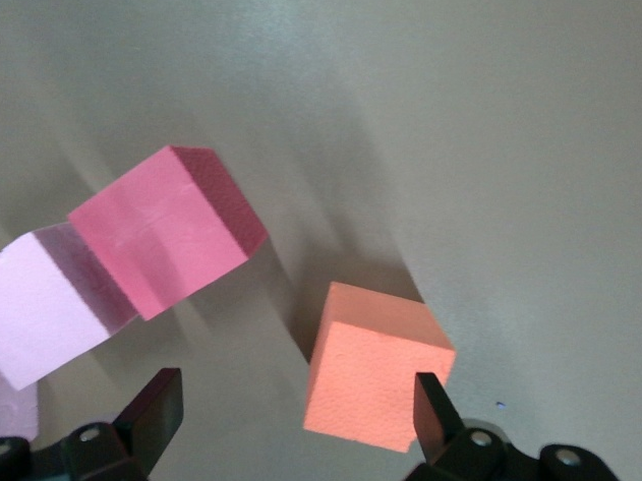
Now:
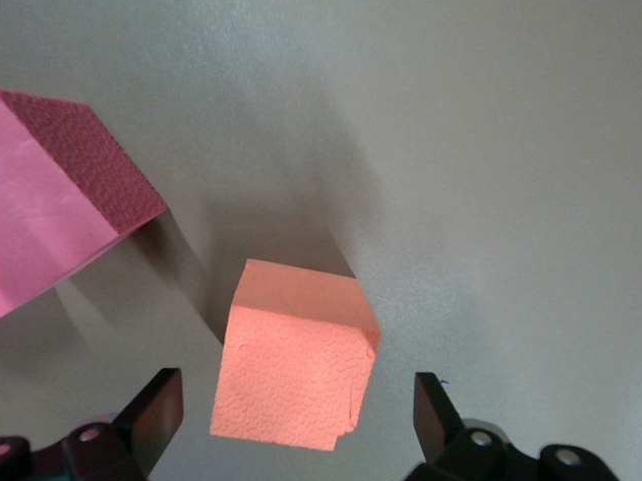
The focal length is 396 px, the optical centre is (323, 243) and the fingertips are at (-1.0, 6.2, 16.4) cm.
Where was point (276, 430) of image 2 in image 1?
[359, 430]
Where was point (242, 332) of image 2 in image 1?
[339, 343]
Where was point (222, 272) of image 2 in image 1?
[308, 291]
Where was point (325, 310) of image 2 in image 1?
[405, 330]
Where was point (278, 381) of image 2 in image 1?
[365, 388]
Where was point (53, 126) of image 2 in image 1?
[200, 171]
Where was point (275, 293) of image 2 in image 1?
[363, 312]
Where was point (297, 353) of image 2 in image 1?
[383, 364]
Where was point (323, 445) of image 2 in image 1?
[398, 447]
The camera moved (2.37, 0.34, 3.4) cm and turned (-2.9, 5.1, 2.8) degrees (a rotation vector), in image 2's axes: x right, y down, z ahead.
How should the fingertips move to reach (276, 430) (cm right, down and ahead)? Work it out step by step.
Match in image 1: (359, 430)
Lens distortion: small
With the camera's turn undone = (359, 430) rotated by (2.9, -5.1, -2.8) degrees = (332, 404)
Parallax in x = 332 - 276 = 56 px
Pixels from centre = 332 - 323 = 9 px
Depth = (focal length · move right - pixels from centre · move ahead) / parallax = (396 · 2.37 - 9 · 3.4) / 56 = (938.52 - 30.6) / 56 = 907.92 / 56 = 16.2 cm
Right of the camera = (x - centre x) · depth / focal length = (276 - 323) · 16.2 / 396 = -1.9 cm
Down from the camera = (y - centre y) · depth / focal length = (430 - 243) · 16.2 / 396 = 7.7 cm
From the fingertips = (right, down, depth) - fingertips = (-1.9, 7.7, 16.2) - (-1.0, 6.2, 16.4) = (-0.9, 1.5, -0.2) cm
Is that point where the fingertips would close? maybe
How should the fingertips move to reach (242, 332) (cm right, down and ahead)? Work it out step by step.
Match in image 1: (339, 343)
Lens distortion: small
With the camera's turn undone = (339, 343) rotated by (2.9, -5.1, -2.8) degrees = (308, 322)
Parallax in x = 308 - 242 = 66 px
Pixels from centre = 308 - 323 = -15 px
Depth = (focal length · move right - pixels from centre · move ahead) / parallax = (396 · 2.37 - (-15) · 3.4) / 66 = (938.52 - (-51)) / 66 = 989.52 / 66 = 15.0 cm
Right of the camera = (x - centre x) · depth / focal length = (242 - 323) · 15.0 / 396 = -3.1 cm
Down from the camera = (y - centre y) · depth / focal length = (332 - 243) · 15.0 / 396 = 3.4 cm
From the fingertips = (right, down, depth) - fingertips = (-3.1, 3.4, 15.0) - (-1.0, 6.2, 16.4) = (-2.1, -2.8, -1.4) cm
Is that point where the fingertips would close? no
